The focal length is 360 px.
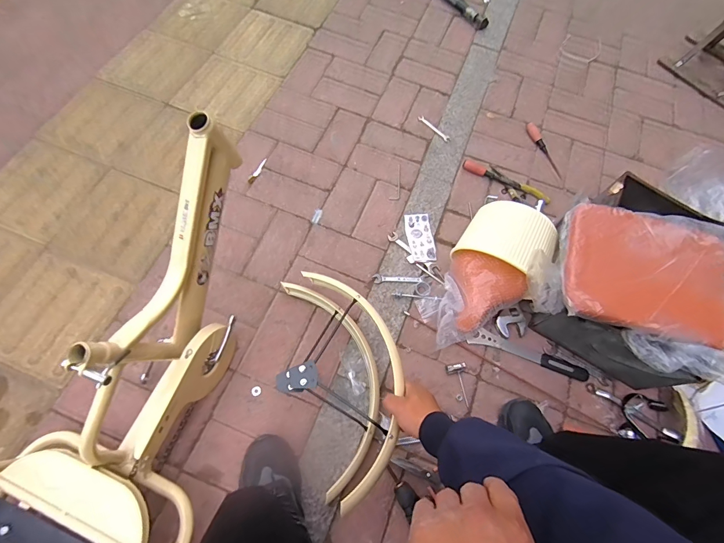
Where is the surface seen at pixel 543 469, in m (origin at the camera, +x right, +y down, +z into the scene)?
(0.193, 0.210, 0.378)

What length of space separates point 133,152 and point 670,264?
1235 millimetres

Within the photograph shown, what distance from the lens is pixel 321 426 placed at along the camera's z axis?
2.408ft

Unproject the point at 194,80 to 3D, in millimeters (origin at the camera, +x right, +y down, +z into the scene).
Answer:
(-481, -548, 1018)

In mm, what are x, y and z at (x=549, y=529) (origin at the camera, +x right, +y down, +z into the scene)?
(176, 242, 333)

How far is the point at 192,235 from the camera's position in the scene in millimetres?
573

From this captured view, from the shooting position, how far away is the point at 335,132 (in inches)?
39.81

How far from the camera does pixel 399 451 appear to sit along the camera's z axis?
2.376ft

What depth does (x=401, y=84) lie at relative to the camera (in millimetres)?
1101

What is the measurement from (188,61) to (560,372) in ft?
4.247

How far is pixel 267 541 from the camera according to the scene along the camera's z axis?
0.466m

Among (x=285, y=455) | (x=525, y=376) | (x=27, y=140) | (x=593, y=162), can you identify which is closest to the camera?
(x=285, y=455)

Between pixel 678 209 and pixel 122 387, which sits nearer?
pixel 122 387

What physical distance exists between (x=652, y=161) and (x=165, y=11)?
155.1 cm

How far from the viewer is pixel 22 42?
97.8 cm

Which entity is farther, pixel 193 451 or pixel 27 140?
pixel 27 140

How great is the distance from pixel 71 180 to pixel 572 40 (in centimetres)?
156.3

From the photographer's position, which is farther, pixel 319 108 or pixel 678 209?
pixel 319 108

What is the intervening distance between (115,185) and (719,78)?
1.836 meters

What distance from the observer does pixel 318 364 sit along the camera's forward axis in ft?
2.527

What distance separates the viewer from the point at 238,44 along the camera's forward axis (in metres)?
1.082

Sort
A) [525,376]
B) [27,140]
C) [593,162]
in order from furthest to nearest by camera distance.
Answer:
[593,162], [27,140], [525,376]

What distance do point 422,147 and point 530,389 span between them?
0.694 meters
